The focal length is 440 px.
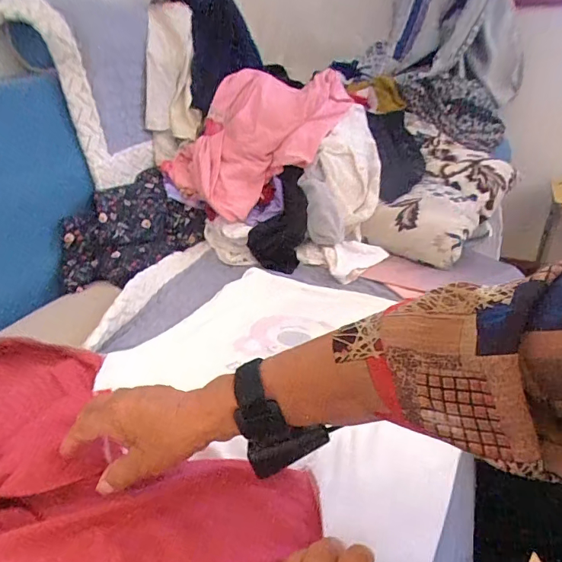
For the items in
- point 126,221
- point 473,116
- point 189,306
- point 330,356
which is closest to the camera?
point 330,356

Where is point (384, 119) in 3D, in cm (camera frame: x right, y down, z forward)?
(26.4, -41.4, 111.8)

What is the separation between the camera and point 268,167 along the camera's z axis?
89.5 centimetres

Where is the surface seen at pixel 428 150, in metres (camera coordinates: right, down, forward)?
(0.355, -0.314, 1.050)

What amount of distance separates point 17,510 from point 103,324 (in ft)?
0.769

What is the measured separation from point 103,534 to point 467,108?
119.4 cm

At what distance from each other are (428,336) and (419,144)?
0.896m

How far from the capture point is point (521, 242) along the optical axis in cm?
171.8

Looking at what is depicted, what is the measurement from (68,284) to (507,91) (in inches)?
49.77

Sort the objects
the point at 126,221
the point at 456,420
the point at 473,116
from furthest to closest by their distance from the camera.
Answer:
the point at 473,116 → the point at 126,221 → the point at 456,420

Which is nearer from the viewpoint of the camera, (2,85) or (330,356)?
(330,356)

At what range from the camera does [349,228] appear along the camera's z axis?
2.720 ft

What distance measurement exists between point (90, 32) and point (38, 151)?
0.745ft

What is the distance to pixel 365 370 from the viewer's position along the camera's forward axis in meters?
0.297

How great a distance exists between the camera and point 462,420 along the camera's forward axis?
26.4cm

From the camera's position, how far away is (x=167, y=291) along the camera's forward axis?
73.1 centimetres

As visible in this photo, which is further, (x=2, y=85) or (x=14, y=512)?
(x=2, y=85)

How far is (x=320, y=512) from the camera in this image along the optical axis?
37.3 cm

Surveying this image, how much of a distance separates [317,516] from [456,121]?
1053mm

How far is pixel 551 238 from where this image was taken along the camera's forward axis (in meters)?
1.294

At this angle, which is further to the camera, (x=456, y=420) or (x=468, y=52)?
(x=468, y=52)

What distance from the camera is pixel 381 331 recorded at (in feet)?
0.986

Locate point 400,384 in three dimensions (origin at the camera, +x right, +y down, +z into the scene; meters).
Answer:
(0.076, 0.066, 0.279)
